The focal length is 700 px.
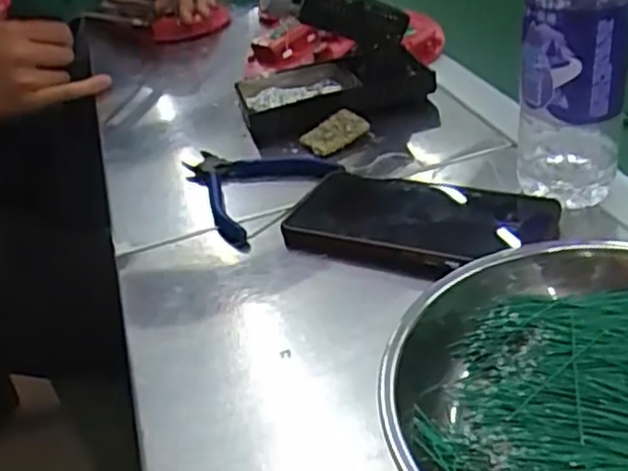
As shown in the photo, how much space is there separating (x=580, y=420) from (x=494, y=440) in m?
0.035

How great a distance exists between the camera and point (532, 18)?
1.302ft

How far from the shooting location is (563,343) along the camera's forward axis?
31.4 cm

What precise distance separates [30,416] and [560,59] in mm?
1310

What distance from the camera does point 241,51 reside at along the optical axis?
0.844 metres

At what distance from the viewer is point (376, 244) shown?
1.385 feet

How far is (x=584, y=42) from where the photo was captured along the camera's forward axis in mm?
379

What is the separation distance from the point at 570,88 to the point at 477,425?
0.700ft

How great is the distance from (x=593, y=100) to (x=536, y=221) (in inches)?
3.30

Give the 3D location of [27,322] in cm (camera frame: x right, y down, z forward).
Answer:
(-30.7, 9.2, 78.1)

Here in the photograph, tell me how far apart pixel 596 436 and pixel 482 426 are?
0.045m

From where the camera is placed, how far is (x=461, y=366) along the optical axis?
336 millimetres

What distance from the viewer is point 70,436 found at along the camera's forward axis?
1.364 m

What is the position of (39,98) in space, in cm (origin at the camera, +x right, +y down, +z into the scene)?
(-27.5, -13.8, 71.5)

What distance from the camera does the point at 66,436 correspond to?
1.363 m

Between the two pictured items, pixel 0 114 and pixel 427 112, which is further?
pixel 0 114

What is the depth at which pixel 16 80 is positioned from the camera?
0.697 metres

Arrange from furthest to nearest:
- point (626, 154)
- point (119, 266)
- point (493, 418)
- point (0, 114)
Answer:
point (0, 114), point (626, 154), point (119, 266), point (493, 418)

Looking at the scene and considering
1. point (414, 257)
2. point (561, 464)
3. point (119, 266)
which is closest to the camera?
point (561, 464)

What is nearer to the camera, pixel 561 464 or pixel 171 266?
pixel 561 464

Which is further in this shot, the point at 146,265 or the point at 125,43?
the point at 125,43

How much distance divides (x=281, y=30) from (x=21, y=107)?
27.7cm

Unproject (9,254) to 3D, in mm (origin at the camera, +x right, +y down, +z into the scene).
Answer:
(-315, 19, 752)
